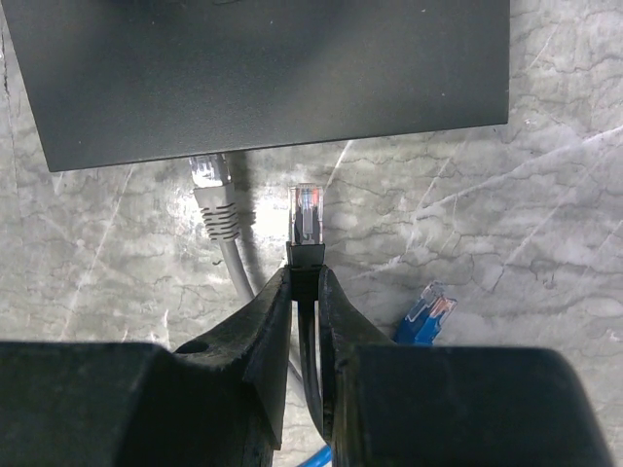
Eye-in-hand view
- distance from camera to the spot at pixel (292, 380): 0.174 meters.
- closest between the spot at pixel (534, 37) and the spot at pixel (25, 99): The spot at pixel (534, 37).
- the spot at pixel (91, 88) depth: 0.129 meters.
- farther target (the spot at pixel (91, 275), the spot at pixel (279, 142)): The spot at pixel (91, 275).
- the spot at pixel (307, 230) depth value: 0.136 meters.
